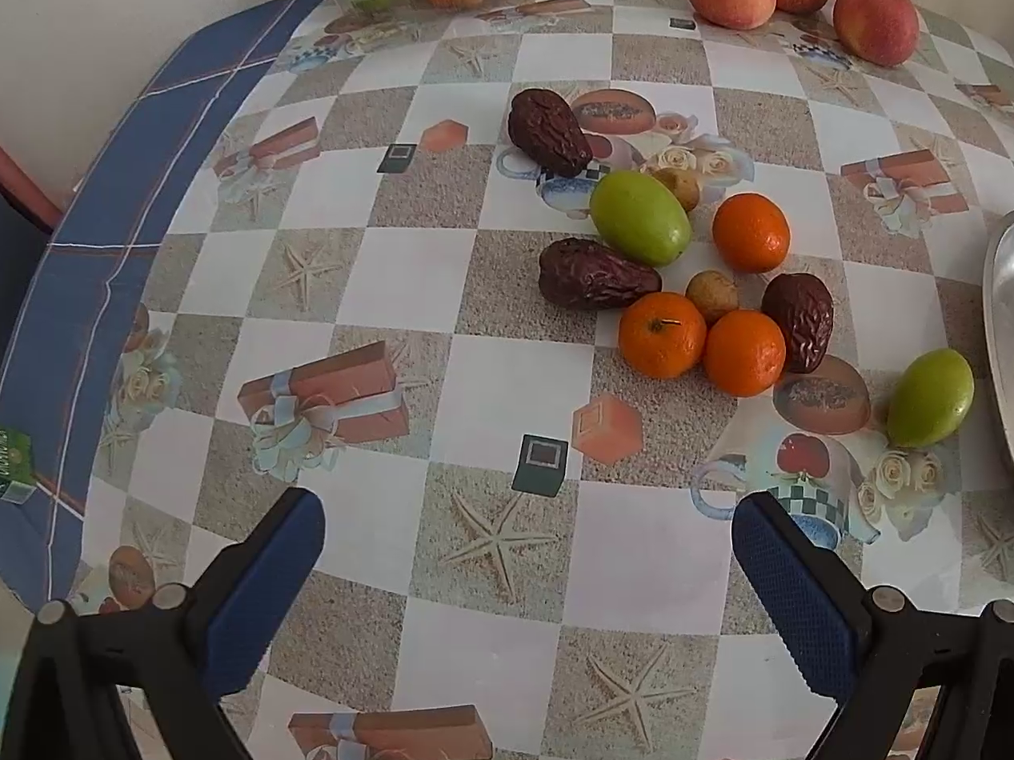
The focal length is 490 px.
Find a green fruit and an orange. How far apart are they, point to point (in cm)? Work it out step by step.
Green fruit: at (642, 219), depth ≈ 20.8 cm
Orange: at (664, 328), depth ≈ 18.9 cm
Difference in the image plane ≈ 4.9 cm
Depth difference = 20.8 - 18.9 = 1.9 cm
Straight-line distance = √(difference in the image plane² + depth difference²) = √(4.9² + 1.9²) = 5.3 cm
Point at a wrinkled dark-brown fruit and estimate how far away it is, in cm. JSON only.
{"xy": [544, 130], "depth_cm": 24.4}
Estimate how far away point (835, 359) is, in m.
0.201
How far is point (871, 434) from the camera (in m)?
0.185
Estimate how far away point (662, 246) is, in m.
0.210
